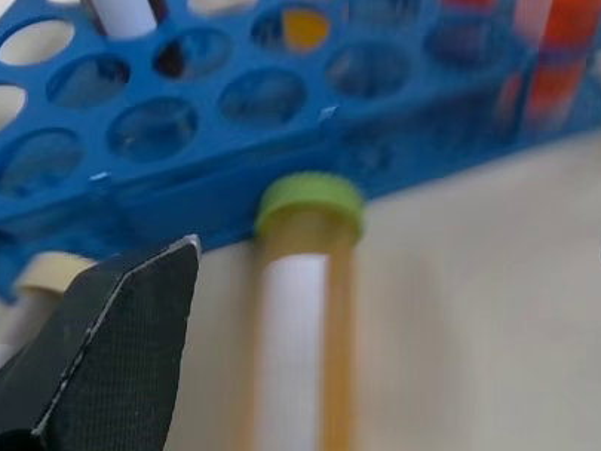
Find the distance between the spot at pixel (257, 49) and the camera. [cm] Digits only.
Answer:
20.2
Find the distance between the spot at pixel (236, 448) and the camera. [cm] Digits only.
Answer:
16.6
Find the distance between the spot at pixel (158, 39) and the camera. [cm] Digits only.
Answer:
21.2
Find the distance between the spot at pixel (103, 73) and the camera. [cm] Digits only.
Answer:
21.1
